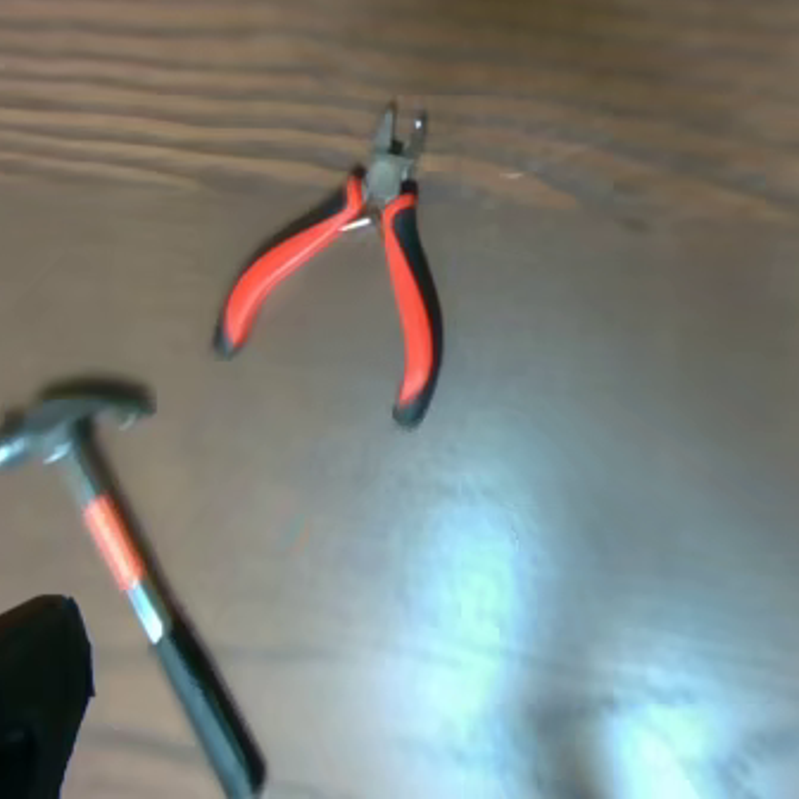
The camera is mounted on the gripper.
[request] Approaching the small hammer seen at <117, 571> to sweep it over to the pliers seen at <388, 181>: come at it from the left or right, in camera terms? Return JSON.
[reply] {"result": "left"}
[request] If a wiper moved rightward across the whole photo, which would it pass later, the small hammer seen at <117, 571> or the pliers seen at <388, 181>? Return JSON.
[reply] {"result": "the pliers"}
